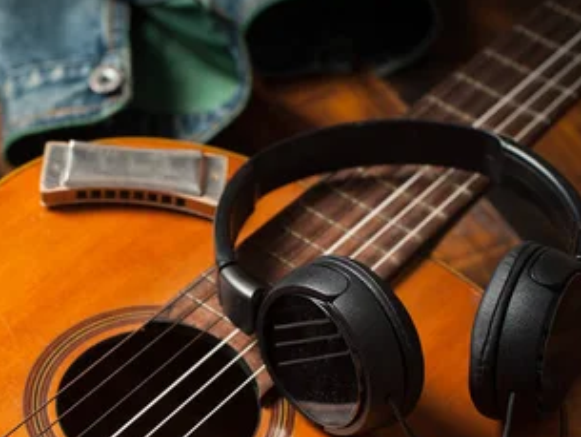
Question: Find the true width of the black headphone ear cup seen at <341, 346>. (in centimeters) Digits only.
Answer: 7.5

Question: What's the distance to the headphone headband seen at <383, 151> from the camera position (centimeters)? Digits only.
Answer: 84.5

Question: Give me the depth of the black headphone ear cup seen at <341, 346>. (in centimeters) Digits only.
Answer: 72.1

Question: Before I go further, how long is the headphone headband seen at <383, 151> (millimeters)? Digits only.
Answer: 165

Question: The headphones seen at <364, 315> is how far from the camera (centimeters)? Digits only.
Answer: 70.3

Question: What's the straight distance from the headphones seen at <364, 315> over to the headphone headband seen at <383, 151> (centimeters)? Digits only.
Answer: 16.8

